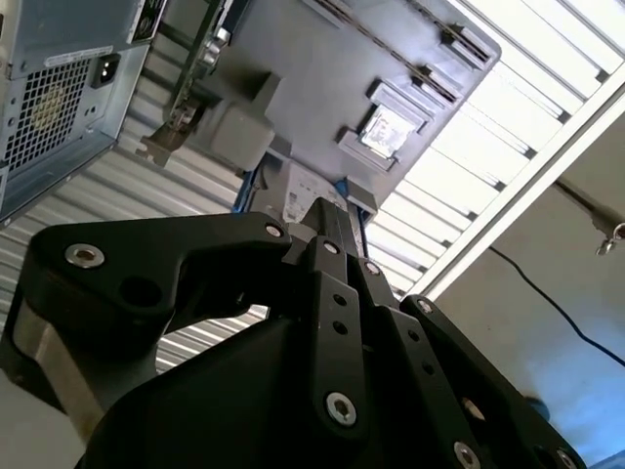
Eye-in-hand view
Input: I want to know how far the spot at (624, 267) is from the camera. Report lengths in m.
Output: 1.404 metres.
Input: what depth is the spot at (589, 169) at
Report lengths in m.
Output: 1.076 metres.
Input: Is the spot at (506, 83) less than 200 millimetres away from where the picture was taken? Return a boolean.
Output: False
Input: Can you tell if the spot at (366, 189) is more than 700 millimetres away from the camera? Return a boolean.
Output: False
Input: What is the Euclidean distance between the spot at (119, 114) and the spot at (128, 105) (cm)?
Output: 1.2 centimetres.
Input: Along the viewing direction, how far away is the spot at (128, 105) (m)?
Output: 0.332 metres.
